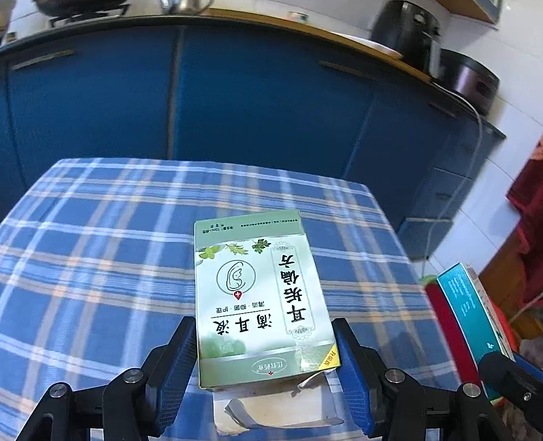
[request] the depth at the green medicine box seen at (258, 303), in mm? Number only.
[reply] 109
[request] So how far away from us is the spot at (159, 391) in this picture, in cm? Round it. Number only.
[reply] 6
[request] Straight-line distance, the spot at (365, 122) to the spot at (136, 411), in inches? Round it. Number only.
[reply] 29
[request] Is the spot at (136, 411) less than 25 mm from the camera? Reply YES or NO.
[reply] NO
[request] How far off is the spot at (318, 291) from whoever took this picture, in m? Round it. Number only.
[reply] 0.11
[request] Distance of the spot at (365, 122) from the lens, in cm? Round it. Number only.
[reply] 66
